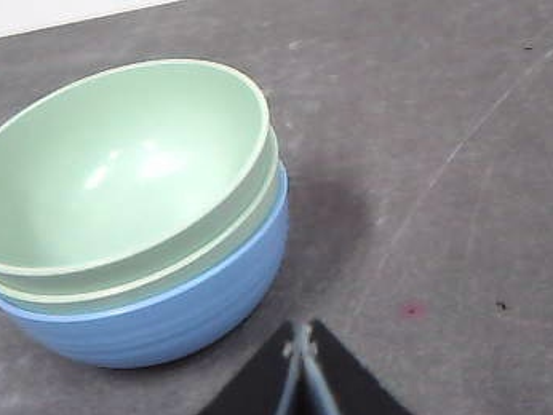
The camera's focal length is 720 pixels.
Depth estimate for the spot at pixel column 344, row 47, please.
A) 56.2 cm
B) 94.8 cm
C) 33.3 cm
A
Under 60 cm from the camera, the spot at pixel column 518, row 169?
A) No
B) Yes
B
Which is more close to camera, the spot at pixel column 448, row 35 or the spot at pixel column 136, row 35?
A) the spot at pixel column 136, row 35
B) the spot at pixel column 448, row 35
B
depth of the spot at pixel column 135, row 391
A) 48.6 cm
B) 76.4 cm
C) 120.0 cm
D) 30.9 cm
D
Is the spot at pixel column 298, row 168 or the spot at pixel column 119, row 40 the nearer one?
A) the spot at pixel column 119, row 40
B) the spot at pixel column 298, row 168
B
